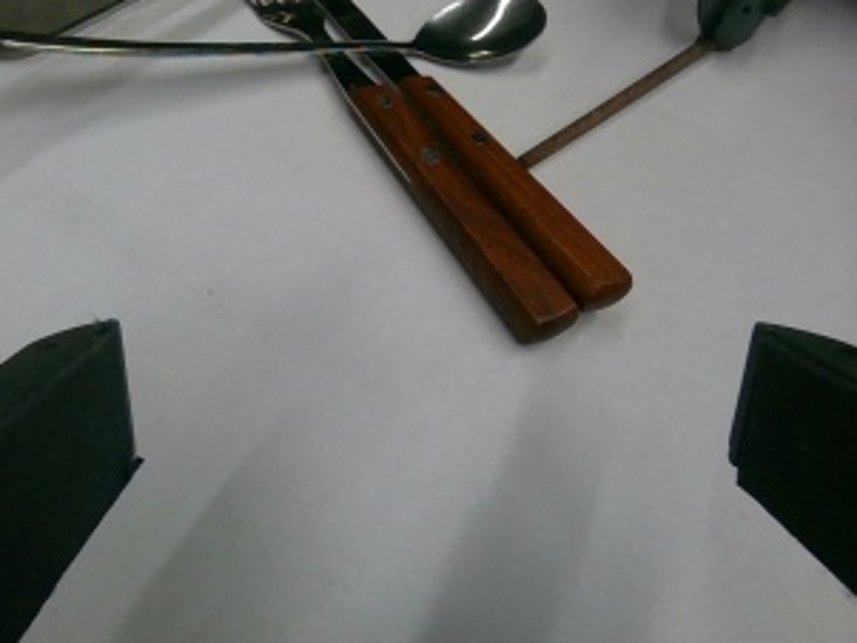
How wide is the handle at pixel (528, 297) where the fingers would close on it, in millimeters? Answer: 15 mm or so.
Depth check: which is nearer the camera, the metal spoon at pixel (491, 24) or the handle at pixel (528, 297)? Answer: Looks like the handle.
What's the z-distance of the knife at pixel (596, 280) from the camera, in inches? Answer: I'd say 5.9 in.
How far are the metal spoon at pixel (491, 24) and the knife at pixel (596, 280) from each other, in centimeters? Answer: Somewhere around 12.2 cm.
